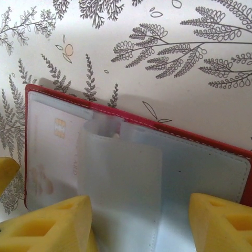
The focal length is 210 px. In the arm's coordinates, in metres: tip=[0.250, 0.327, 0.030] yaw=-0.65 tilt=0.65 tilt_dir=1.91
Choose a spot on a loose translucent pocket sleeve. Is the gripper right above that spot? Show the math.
Loose translucent pocket sleeve: at (122, 178)
Where the gripper would land: (155, 193)
Offset right in the image: about -0.018 m
Offset up in the image: about 0.005 m
Image right, in the arm's axes = (cos(yaw), sin(yaw)) = (cos(-0.65), sin(-0.65)) = (0.796, -0.605)
Image up, in the arm's axes = (-sin(yaw), cos(yaw)) = (0.605, 0.796)
Move = offset right * image right + offset up * image up = -0.018 * (0.796, -0.605) + 0.005 * (0.605, 0.796) = (-0.011, 0.015) m
Goal = tip + move = (0.250, 0.327) + (-0.011, 0.015) = (0.239, 0.342) m
Length of the move = sqrt((-0.011)^2 + 0.015^2) = 0.019 m
Lined up (within 0.02 m)? 0.019 < 0.02, so yes
